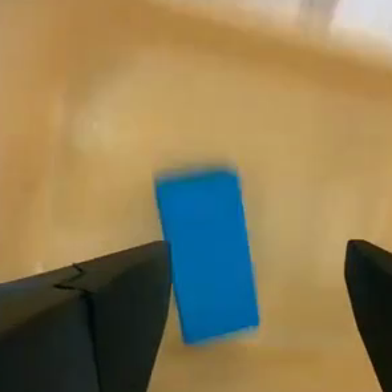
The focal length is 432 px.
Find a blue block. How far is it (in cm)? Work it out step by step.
Pixel: (208, 255)
Edges: (194, 170), (222, 338)
Size in pixels = √((222 − 194)² + (338 − 170)²) = 170 px
Physical size ≈ 6.7 cm
Depth = focal length × physical size ÷ size in pixels = 432 × 6.7 ÷ 170 = 17.0 cm
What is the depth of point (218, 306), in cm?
16.7
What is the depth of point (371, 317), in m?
0.09
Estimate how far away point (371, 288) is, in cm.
9.1
